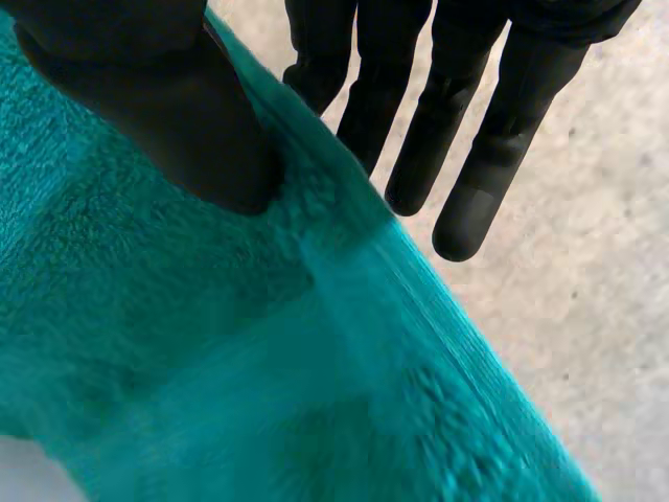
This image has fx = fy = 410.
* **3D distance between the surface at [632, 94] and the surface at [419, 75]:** 0.31 m.
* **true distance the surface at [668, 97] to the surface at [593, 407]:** 0.48 m.
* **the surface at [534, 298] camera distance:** 0.65 m.
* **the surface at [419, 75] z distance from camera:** 0.65 m.
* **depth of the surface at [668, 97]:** 0.58 m.
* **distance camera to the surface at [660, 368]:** 0.62 m.
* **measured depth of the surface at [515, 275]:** 0.65 m.
